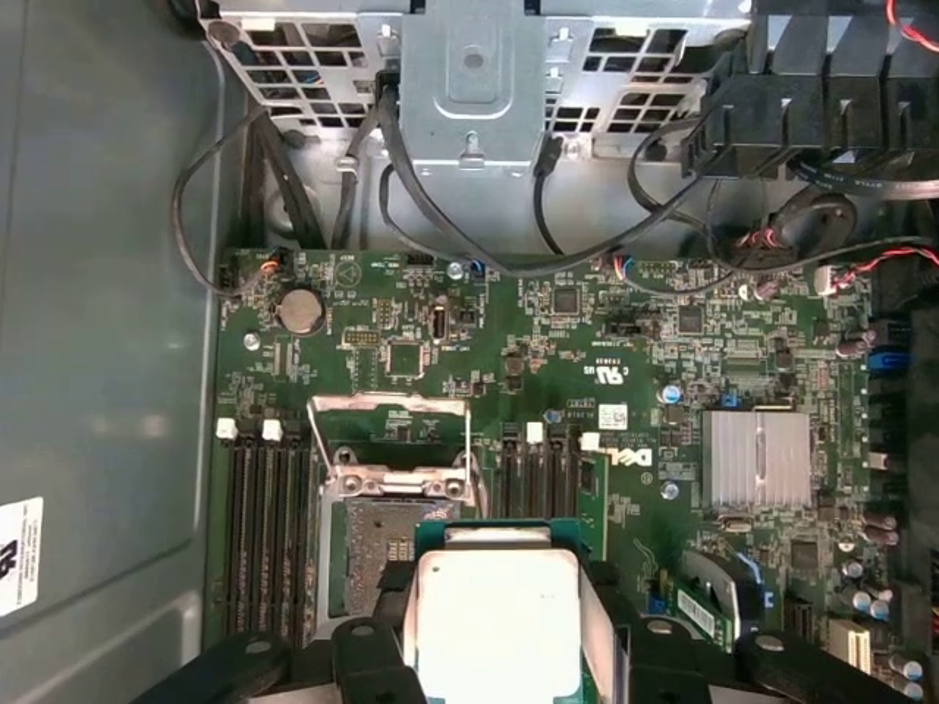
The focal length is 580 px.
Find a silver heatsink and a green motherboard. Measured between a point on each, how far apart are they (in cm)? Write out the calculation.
Silver heatsink: at (757, 453), depth ≈ 25.6 cm
Green motherboard: at (602, 387), depth ≈ 26.8 cm
Gap across the image ≈ 7.2 cm
Depth gap = 26.8 − 25.6 = 1.2 cm
Total distance = √(gap across the image² + depth gap²) = √(7.2² + 1.2²) = 7.3 cm
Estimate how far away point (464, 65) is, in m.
0.195
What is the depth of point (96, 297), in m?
0.190
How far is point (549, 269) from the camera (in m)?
0.264
